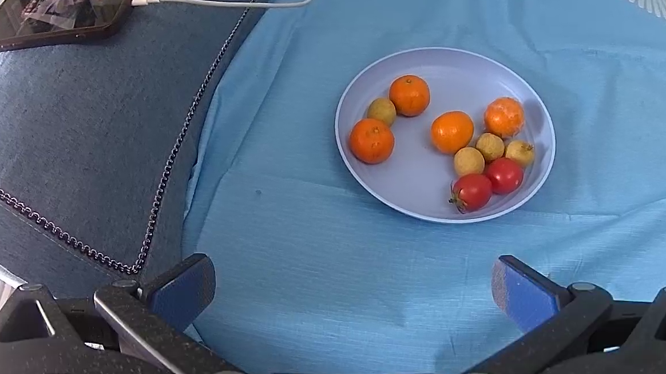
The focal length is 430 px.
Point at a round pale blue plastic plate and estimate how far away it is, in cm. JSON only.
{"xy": [413, 200], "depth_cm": 34.1}
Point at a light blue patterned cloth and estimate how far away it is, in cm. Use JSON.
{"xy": [626, 117], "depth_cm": 38.1}
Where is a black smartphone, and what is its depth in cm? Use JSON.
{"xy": [62, 11], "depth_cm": 26.7}
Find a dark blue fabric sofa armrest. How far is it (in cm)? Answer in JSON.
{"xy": [82, 127], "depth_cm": 24.7}
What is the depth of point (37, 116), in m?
0.229
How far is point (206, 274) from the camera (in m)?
0.129
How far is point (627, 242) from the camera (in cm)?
29.2
